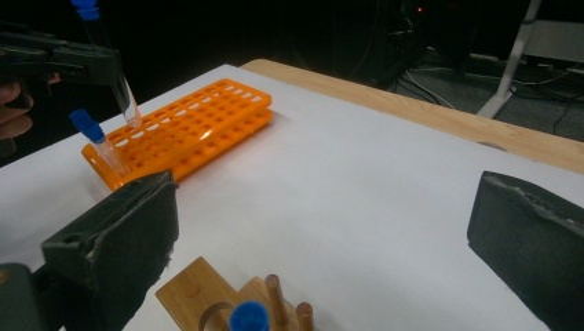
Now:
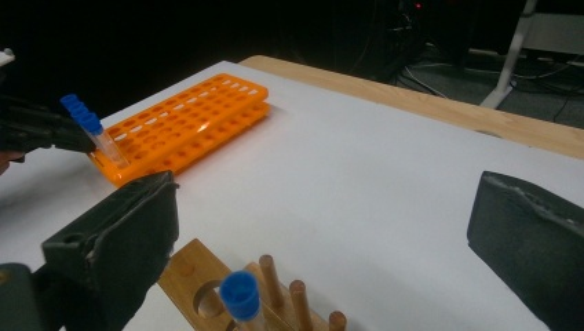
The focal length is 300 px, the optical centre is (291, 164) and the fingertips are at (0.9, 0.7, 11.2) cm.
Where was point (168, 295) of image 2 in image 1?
[173, 318]
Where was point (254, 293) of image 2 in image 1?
[265, 325]
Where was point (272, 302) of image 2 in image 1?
[276, 320]
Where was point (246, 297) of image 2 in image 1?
[257, 328]
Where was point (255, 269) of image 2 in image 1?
[259, 284]
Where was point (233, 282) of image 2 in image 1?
[243, 312]
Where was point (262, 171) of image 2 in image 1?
[265, 181]
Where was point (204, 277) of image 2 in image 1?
[209, 299]
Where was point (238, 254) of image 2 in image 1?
[241, 268]
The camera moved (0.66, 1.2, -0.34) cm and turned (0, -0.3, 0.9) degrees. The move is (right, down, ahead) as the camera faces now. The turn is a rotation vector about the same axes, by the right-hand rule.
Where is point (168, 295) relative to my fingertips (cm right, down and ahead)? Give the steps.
Match in image 1: (173, 318)
Lens distortion: small
Without the rotation = (173, 318) rotated by (0, 0.3, -0.9) degrees = (177, 320)
Shift in y = 320 − 295 = 25 px
Pixels from centre = 320 − 164 = 156 px
Depth = (focal length × move down − pixels from centre × move ahead) / shift = (300 × 1.2 − 156 × (-0.34)) / 25 = (360 − (-53.04)) / 25 = 413.04 / 25 = 16.5 cm
Right of the camera = (x − centre x) × depth / focal length = (168 − 291) × 16.5 / 300 = -6.8 cm
Down from the camera = (y − centre y) × depth / focal length = (295 − 164) × 16.5 / 300 = 7.2 cm
From the fingertips = (right, down, depth) − fingertips = (-6.8, 7.2, 16.5) − (0.9, 0.7, 11.2) = (-7.7, 6.5, 5.3) cm
Would the fingertips close on that exact spot? no
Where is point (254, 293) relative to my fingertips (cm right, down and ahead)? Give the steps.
Match in image 1: (265, 325)
Lens distortion: small
Without the rotation = (265, 325) rotated by (0, 0.3, -0.9) degrees = (269, 325)
Shift in y = 325 − 293 = 32 px
Pixels from centre = 325 − 164 = 161 px
Depth = (focal length × move down − pixels from centre × move ahead) / shift = (300 × 1.2 − 161 × (-0.34)) / 32 = (360 − (-54.74)) / 32 = 414.74 / 32 = 13.0 cm
Right of the camera = (x − centre x) × depth / focal length = (254 − 291) × 13.0 / 300 = -1.6 cm
Down from the camera = (y − centre y) × depth / focal length = (293 − 164) × 13.0 / 300 = 5.6 cm
From the fingertips = (right, down, depth) − fingertips = (-1.6, 5.6, 13.0) − (0.9, 0.7, 11.2) = (-2.5, 4.9, 1.8) cm
Would the fingertips close on that exact spot? no
